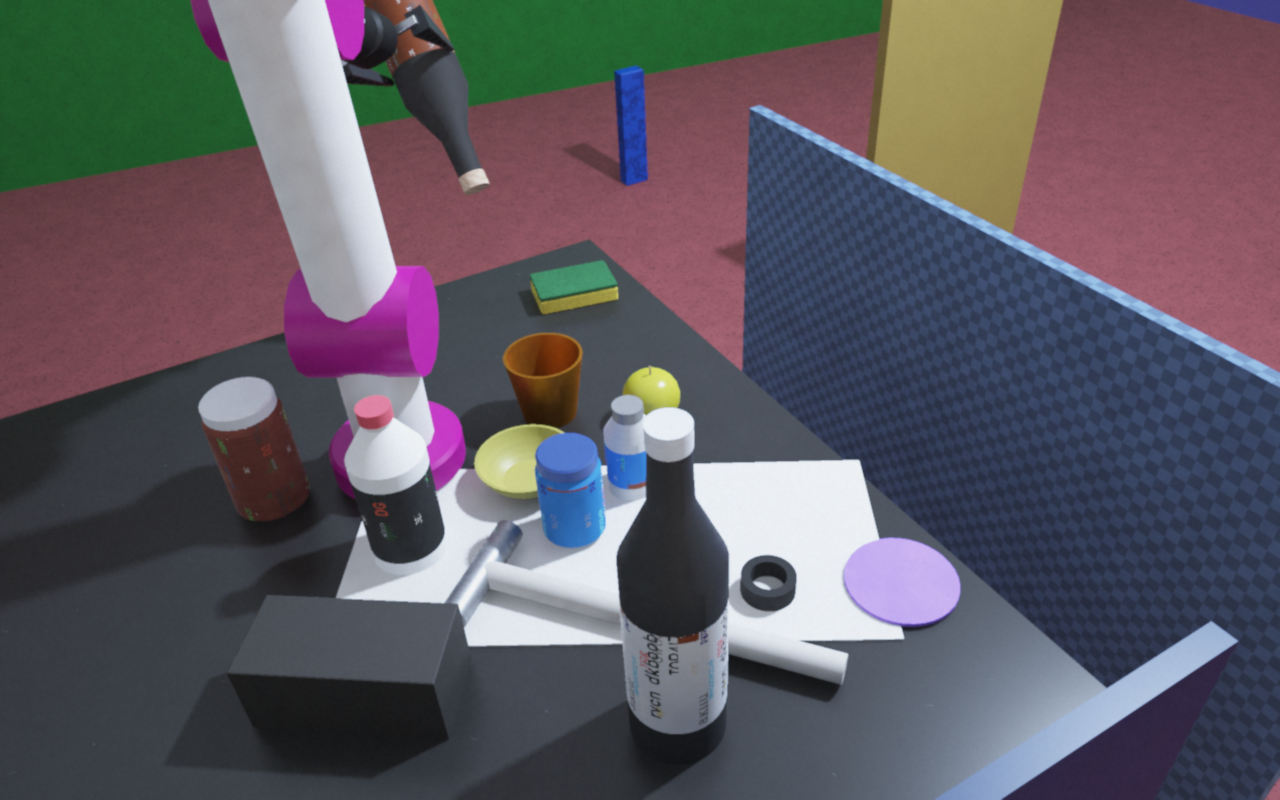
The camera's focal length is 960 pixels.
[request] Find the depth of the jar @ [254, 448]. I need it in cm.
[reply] about 89 cm
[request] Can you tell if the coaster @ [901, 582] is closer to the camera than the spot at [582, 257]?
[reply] yes
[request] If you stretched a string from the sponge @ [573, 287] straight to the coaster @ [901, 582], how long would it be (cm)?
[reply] about 58 cm
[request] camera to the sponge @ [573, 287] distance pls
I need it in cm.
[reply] about 123 cm
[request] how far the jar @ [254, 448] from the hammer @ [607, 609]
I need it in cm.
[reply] about 36 cm
